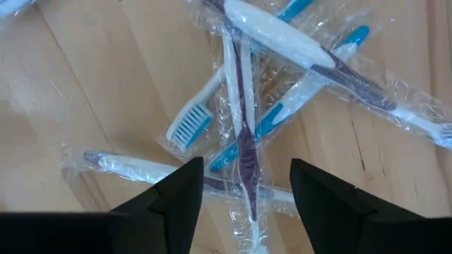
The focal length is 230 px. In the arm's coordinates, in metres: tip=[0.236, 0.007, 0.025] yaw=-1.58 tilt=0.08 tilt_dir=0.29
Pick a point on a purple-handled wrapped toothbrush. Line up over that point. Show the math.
Purple-handled wrapped toothbrush: pixel (243, 134)
Going straight down, the gripper lands at: (244, 148)
Gap right in the image ≈ -0.001 m
Gap up in the image ≈ 0.008 m
Image right, in the arm's axes = (cos(yaw), sin(yaw)) = (cos(-1.58), sin(-1.58)) = (-0.009, -1.000)
Image up, in the arm's axes = (-sin(yaw), cos(yaw)) = (1.000, -0.009)
Move = gap right * image right + gap up * image up = -0.001 * (-0.009, -1.000) + 0.008 * (1.000, -0.009) = (0.008, 0.001) m
Target = tip + move = (0.236, 0.007) + (0.008, 0.001) = (0.244, 0.008) m
Distance to move = sqrt(0.008^2 + 0.001^2) = 0.008 m
Lined up before the move (within 0.02 m)? 0.008 < 0.02, so yes
